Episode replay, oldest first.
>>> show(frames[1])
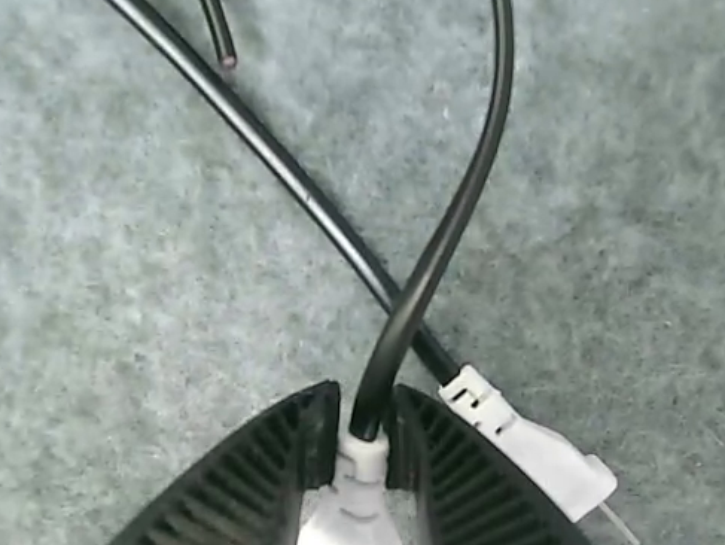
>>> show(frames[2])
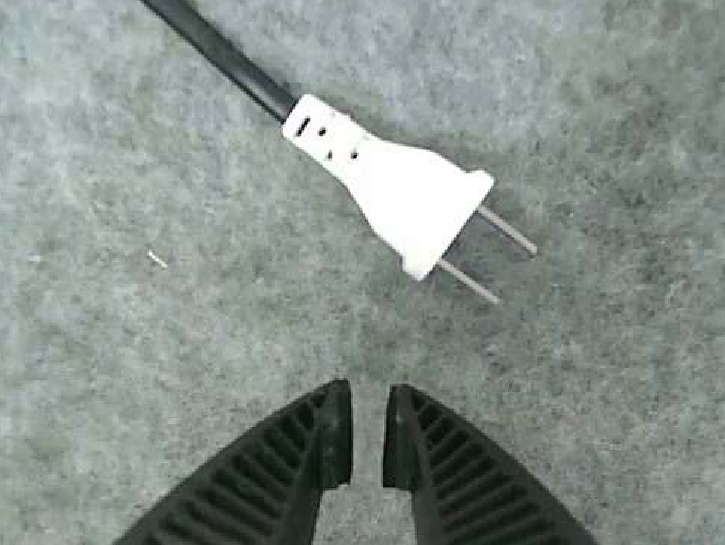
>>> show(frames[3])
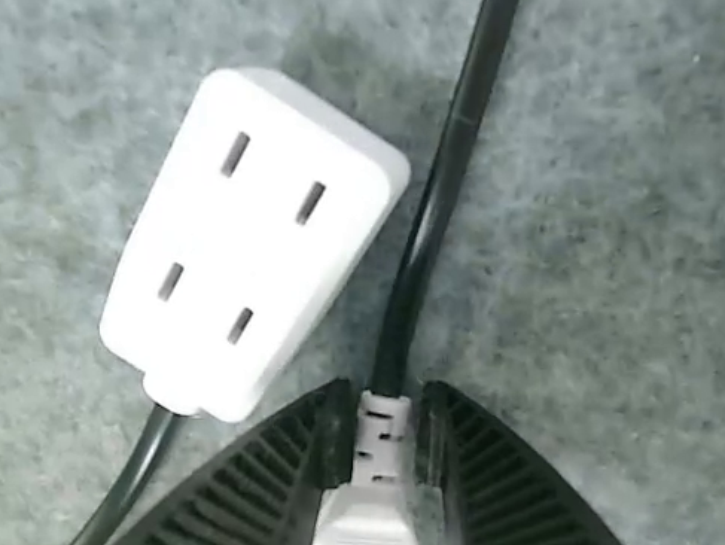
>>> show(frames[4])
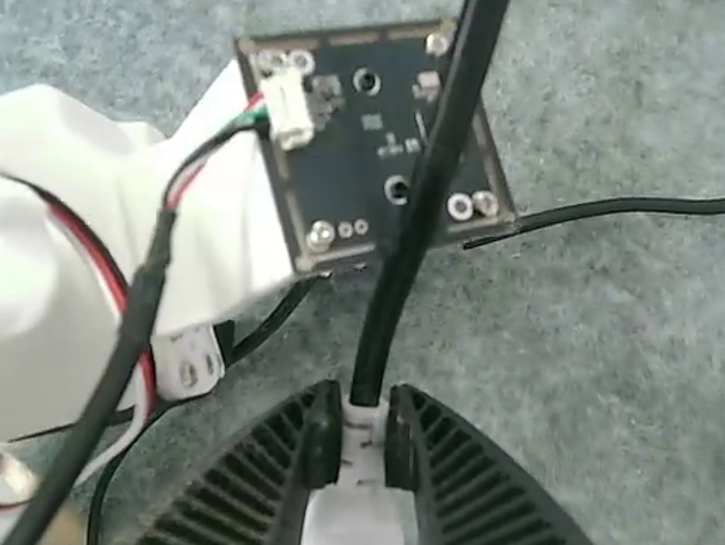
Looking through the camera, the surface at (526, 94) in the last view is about 26.1 centimeters away.
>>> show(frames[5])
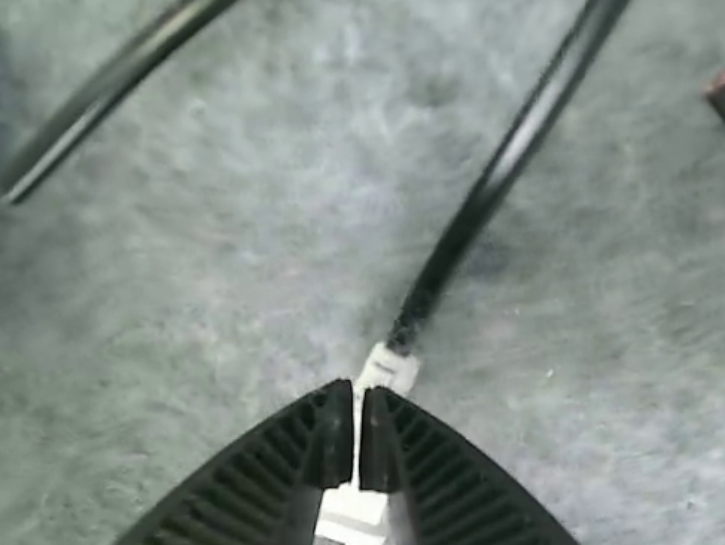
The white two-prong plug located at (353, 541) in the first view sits 13.0 centimeters from the camera.
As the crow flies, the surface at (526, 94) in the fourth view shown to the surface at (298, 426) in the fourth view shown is 18.7 centimeters.
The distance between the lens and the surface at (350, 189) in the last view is 13.7 centimeters.
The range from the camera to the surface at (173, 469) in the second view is 14.2 centimeters.
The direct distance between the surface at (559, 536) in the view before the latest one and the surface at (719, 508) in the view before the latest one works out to 16.8 centimeters.
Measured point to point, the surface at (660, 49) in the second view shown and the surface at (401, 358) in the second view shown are 8.2 centimeters apart.
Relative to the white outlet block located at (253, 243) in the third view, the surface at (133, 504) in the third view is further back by 4.2 centimeters.
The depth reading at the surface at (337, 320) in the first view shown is 15.1 centimeters.
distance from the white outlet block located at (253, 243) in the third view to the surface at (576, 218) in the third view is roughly 6.5 centimeters
